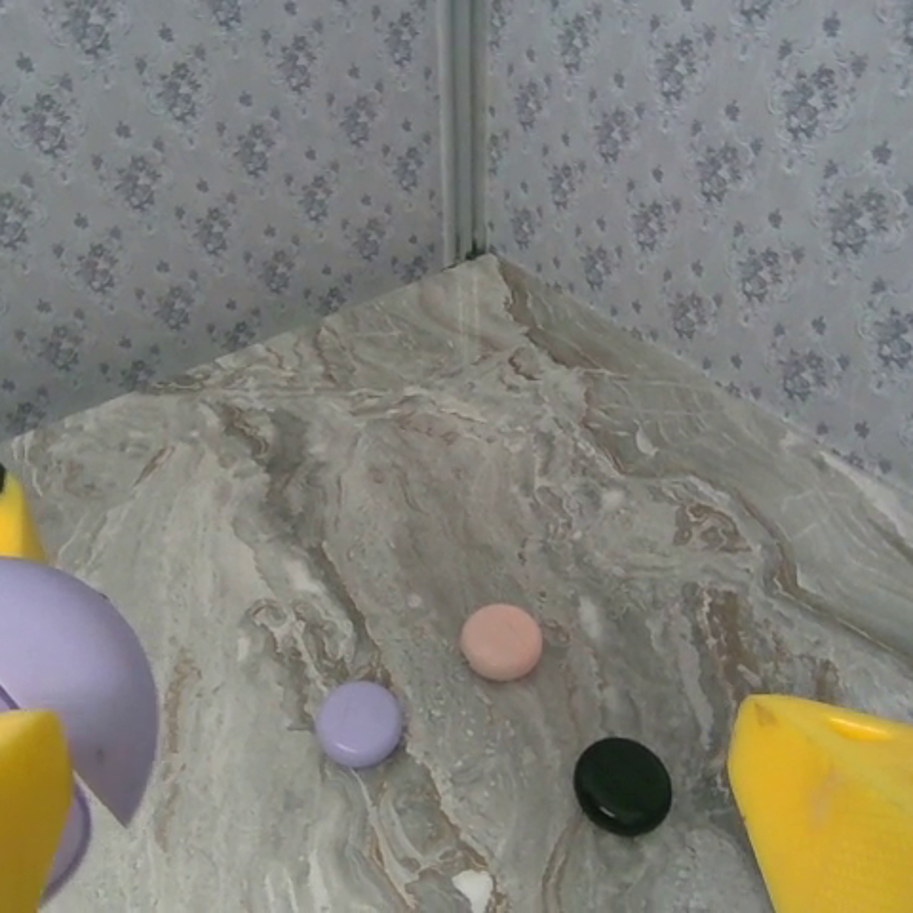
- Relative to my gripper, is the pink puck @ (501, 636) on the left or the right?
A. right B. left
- A
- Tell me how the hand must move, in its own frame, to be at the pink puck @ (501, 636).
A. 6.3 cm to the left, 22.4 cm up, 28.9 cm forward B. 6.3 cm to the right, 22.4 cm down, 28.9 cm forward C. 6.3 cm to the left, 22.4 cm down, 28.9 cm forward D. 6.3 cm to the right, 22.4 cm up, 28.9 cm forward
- B
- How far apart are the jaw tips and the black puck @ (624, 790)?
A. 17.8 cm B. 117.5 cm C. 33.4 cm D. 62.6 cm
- C
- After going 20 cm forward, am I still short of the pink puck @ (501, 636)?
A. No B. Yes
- B
